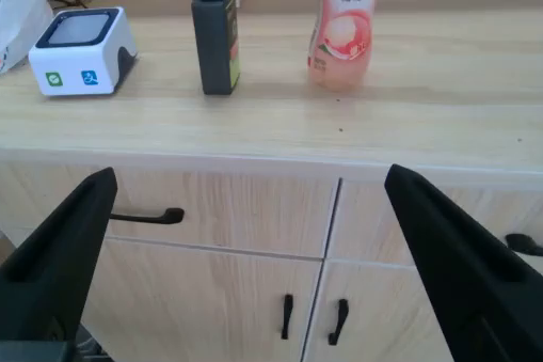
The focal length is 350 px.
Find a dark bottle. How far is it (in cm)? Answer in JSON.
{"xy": [216, 48], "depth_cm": 36.6}
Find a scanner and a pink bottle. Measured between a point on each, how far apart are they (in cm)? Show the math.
Scanner: at (82, 52), depth ≈ 39.5 cm
Pink bottle: at (341, 45), depth ≈ 35.3 cm
Gap in the image plane ≈ 28.1 cm
Depth gap = 39.5 - 35.3 = 4.2 cm
Straight-line distance = sqrt(gap in the image plane^2 + depth gap^2) = sqrt(28.1^2 + 4.2^2) = 28.4 cm
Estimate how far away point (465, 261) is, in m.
0.080
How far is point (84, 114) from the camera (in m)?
0.409
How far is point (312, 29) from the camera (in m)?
0.511
